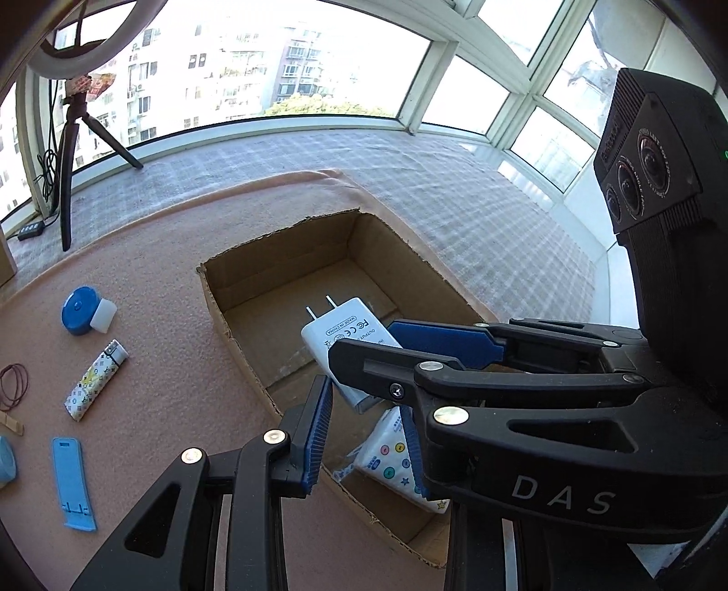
What's the depth of the spot at pixel (301, 229) in this frame? Round it. Spell it out.
Answer:
twenty-three centimetres
Identify whichever of the spot at pixel (482, 237) and the spot at pixel (247, 162) lies farther from the camera.
Answer:
the spot at pixel (482, 237)
The spot at pixel (274, 347) from the spot at pixel (360, 387), distance? Round it. Spell it out.
Answer:
fourteen centimetres
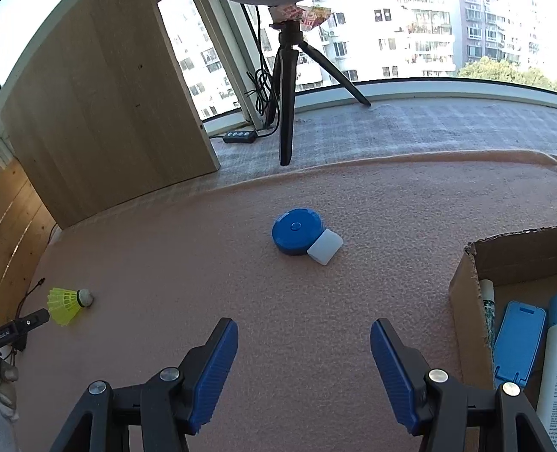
What's the depth of the spot at pixel (361, 274) in this frame? Round it. Spell it out.
Answer:
twenty-one centimetres
Identify whichever of the spot at pixel (441, 337) and the spot at pixel (456, 446) lies farther from the camera.
Answer:
the spot at pixel (441, 337)
The spot at pixel (119, 68) from the spot at pixel (456, 446), distance? Round it. Spell it out.
Answer:
forty-nine centimetres
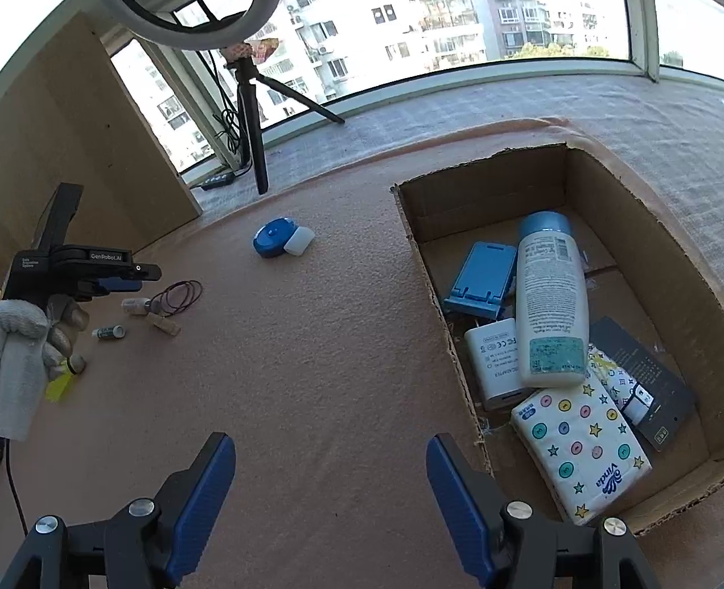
What's the depth of the spot at pixel (615, 473) in this frame? Round it. Spell it out.
Answer:
twelve centimetres
Identify whichever of the spot at pixel (280, 572) and the spot at pixel (118, 102) lies farther from the camera.
Answer:
the spot at pixel (118, 102)
The spot at pixel (281, 66) from the spot at pixel (534, 413), distance? Round it. Spell it out.
Answer:
sixty-one centimetres
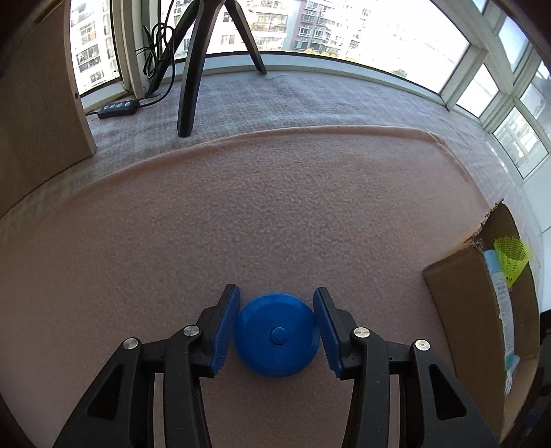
What's the depth of the spot at pixel (279, 264) in this frame? Round it. Spell it out.
Answer:
thirteen centimetres
Identify whichever of the spot at pixel (207, 217) and the spot at pixel (138, 306) lies farther from the camera.
Answer:
the spot at pixel (207, 217)
The spot at pixel (188, 280) from the spot at pixel (258, 272), distance? Round it. Spell it out.
Answer:
four centimetres
